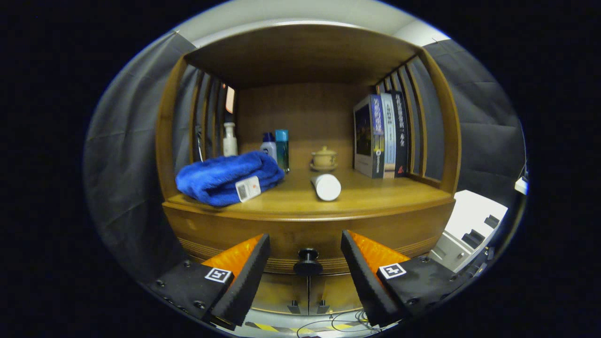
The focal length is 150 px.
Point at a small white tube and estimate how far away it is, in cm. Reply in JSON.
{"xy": [326, 183], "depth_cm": 23.5}
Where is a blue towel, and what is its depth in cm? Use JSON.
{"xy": [207, 179], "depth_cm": 18.8}
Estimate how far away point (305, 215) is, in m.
0.201
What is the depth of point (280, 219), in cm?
19.7
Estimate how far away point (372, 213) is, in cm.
19.6
